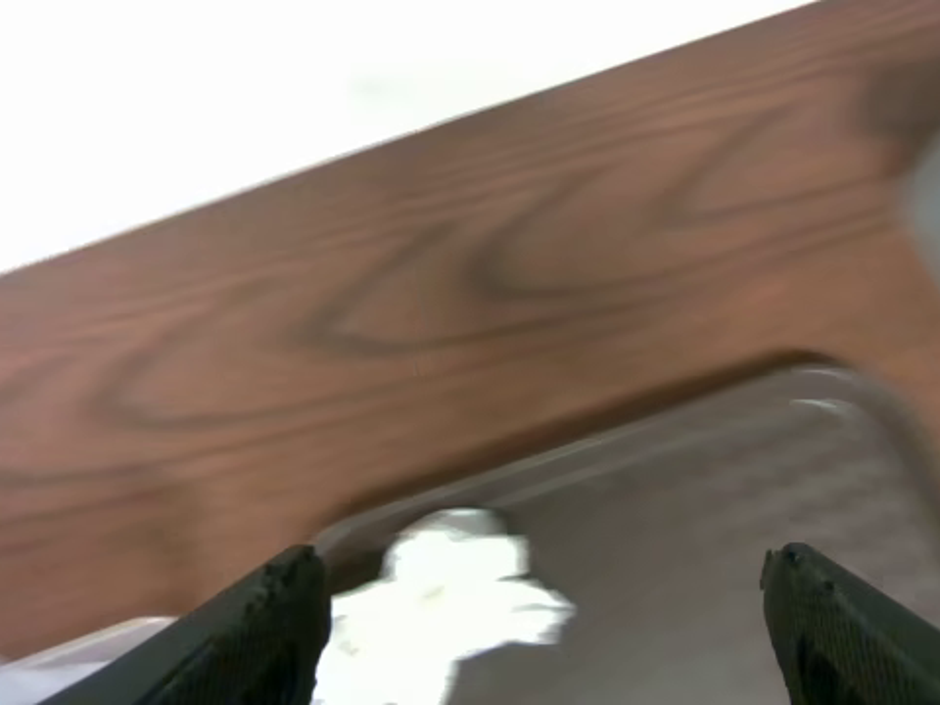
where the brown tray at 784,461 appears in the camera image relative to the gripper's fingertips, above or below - above
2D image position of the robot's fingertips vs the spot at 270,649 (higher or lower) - higher
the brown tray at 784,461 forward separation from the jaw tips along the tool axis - 172mm
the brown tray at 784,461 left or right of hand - right
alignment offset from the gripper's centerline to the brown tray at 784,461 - right: 112mm, then down: 102mm
